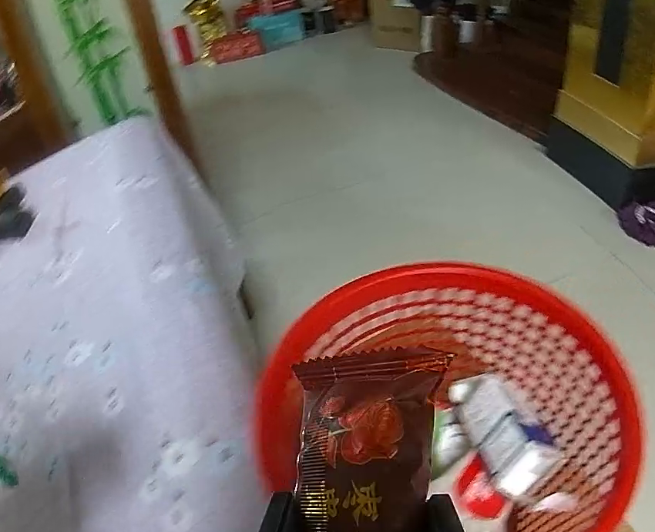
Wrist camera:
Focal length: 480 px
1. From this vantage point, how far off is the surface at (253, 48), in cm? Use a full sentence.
In camera coordinates, the surface at (253, 48) has a depth of 364.4cm.
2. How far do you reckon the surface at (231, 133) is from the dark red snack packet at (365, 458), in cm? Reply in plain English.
Straight-line distance, the surface at (231, 133) to the dark red snack packet at (365, 458): 252.4cm.
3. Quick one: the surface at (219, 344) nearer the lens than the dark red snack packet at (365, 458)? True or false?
false
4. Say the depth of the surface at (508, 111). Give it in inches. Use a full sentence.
The surface at (508, 111) lies at roughly 85.4in from the camera.
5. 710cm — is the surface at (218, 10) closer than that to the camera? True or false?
true
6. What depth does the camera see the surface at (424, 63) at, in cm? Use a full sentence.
The distance from the camera to the surface at (424, 63) is 283.4cm.
